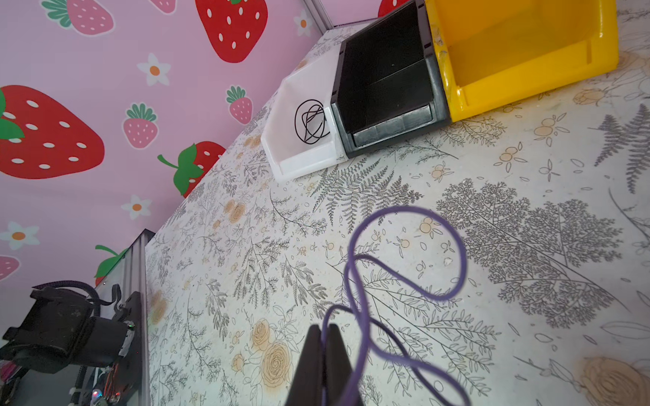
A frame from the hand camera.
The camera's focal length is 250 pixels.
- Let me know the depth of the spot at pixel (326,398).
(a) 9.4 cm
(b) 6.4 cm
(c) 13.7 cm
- b
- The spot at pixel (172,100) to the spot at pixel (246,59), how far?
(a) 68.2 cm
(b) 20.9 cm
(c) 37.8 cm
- b
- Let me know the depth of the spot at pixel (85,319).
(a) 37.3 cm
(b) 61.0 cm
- a
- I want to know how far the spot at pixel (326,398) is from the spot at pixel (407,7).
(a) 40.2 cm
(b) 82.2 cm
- a
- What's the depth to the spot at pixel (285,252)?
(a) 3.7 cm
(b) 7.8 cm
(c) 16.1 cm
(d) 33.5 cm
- d
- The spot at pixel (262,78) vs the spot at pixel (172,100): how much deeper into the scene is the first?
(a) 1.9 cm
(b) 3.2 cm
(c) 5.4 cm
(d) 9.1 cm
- d
